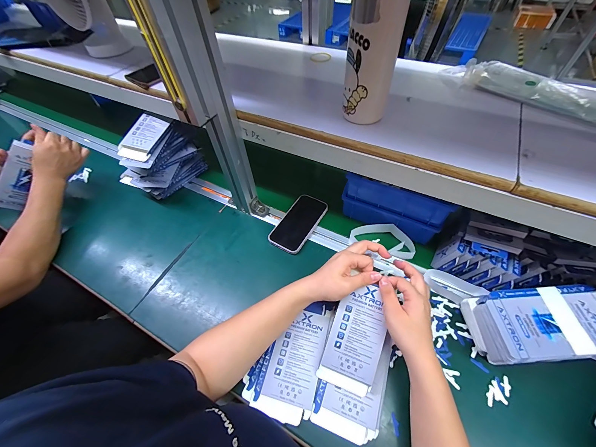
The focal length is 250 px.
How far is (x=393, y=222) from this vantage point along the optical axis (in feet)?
1.646

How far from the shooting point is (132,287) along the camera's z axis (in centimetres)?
49.5

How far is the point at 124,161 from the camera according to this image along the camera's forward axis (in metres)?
0.526

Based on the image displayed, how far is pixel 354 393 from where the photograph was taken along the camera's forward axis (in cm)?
37.0

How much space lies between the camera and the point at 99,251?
1.841 ft

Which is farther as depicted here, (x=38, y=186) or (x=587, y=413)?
(x=38, y=186)

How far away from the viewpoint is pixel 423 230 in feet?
1.574

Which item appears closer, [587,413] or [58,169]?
[587,413]

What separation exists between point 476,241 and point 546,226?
84mm

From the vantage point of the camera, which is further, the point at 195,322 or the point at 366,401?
the point at 195,322

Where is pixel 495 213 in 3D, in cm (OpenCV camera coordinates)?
(31.1, -1.6, 39.7)

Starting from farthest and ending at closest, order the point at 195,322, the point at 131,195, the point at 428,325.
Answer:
the point at 131,195, the point at 195,322, the point at 428,325

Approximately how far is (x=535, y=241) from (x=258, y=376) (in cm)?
47.8

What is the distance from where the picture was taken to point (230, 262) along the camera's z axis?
0.515 m

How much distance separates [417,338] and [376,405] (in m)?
0.123

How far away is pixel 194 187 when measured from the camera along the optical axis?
66.1 cm

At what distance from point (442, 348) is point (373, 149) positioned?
13.03 inches

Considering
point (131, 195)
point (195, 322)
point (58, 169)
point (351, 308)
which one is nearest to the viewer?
point (351, 308)

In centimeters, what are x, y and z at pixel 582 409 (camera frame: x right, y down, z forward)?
(39.3, 25.7, 34.8)

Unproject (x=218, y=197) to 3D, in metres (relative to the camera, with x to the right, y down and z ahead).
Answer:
(-0.197, -0.064, 0.628)

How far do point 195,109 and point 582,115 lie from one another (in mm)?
546

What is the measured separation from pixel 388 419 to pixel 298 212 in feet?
1.281

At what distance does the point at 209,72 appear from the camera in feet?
1.145
